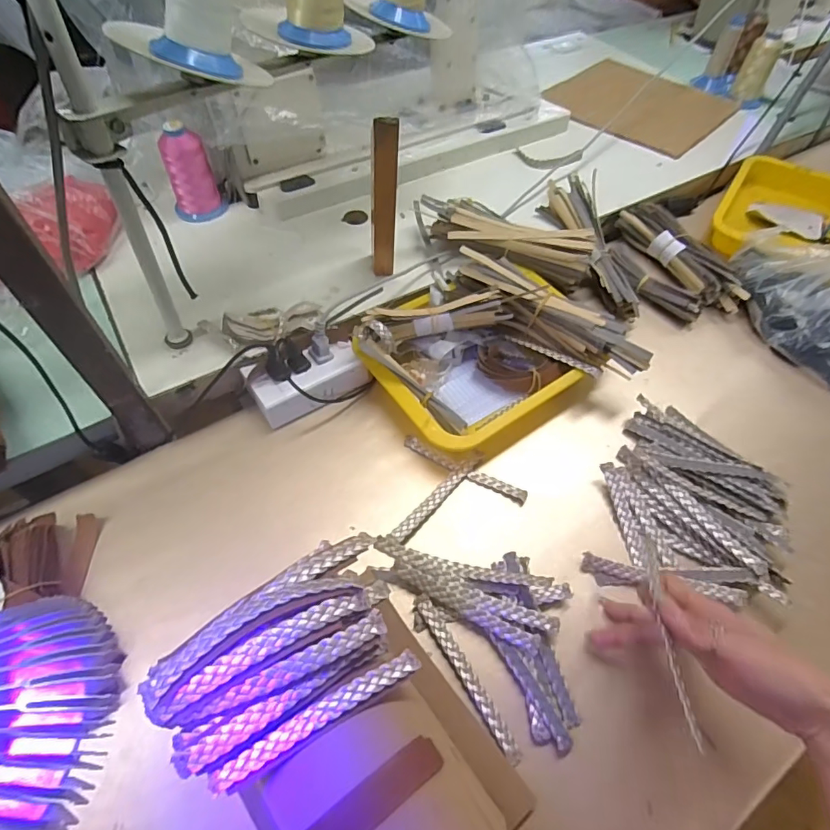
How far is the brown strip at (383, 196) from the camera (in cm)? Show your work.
Endpoints: (386, 116), (380, 276)
Actual size ≈ 17.6 cm
Size in the image = √((386 − 380)² + (276 − 116)²) = 160 px
Focal length ≈ 490 px
Distance from the camera = focal length × actual size ÷ size in the image = 490 × 17.6 ÷ 160 = 53.9 cm
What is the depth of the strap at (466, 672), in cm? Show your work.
Endpoints: (415, 598), (520, 756)
Actual size ≈ 15.3 cm
Size in the image = √((520 − 415)² + (756 − 598)²) = 190 px
Distance from the camera = focal length × actual size ÷ size in the image = 490 × 15.3 ÷ 190 = 39.5 cm
